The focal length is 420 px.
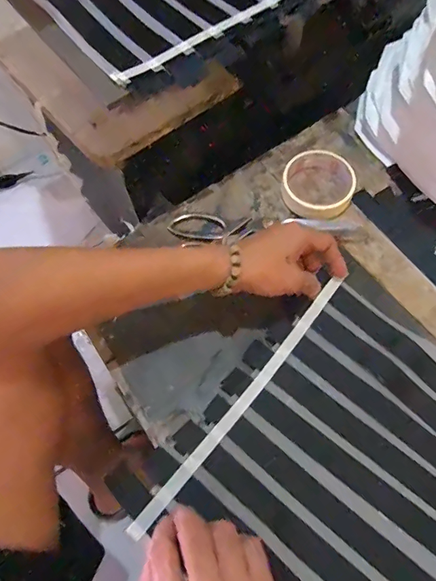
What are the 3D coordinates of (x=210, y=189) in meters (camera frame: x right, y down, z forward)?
(-0.009, -0.132, 0.543)

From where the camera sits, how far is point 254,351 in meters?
0.442

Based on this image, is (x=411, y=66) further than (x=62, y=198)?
No

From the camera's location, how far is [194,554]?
277 mm

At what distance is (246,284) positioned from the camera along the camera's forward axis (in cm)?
38.4

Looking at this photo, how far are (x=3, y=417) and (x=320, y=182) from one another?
44.7 cm

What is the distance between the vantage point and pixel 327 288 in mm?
462

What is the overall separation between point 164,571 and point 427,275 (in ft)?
1.315

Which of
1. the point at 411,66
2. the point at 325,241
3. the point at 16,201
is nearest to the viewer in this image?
the point at 325,241

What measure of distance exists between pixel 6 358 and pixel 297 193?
385 mm

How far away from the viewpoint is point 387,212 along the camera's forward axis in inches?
20.40

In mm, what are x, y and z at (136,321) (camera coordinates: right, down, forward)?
(-90, 34, 462)

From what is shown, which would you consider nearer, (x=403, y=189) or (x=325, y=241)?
(x=325, y=241)

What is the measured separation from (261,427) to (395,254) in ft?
0.842

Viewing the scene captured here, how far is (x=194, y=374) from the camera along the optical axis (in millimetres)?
437

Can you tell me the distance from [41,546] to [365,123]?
0.618 meters

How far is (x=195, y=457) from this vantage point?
37.3cm

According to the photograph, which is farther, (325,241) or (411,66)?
(411,66)

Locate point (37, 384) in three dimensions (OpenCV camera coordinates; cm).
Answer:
(-17.5, 9.1, 40.5)

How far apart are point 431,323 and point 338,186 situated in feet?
0.669

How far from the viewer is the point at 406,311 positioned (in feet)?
1.514

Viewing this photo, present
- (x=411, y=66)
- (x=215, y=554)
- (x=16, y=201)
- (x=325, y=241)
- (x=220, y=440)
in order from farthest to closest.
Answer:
(x=16, y=201) > (x=411, y=66) > (x=325, y=241) > (x=220, y=440) > (x=215, y=554)

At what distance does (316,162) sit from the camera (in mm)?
540
